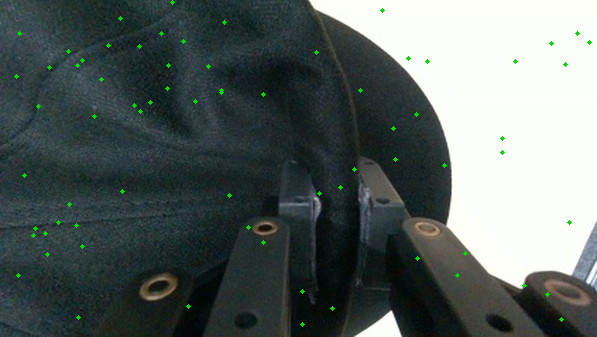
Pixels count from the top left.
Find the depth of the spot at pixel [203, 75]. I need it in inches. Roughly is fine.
~5 inches

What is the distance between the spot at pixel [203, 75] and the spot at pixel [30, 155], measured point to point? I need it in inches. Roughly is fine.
~3 inches

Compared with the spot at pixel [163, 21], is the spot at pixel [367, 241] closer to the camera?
yes

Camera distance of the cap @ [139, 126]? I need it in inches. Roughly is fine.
~5 inches

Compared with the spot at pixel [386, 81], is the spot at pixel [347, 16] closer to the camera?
no

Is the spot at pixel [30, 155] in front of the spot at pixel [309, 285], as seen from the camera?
no

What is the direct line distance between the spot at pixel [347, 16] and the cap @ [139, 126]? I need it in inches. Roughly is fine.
~5 inches

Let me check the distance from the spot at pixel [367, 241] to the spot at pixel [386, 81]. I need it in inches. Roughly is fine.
~4 inches

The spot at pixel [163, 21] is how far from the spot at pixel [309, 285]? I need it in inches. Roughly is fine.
~5 inches

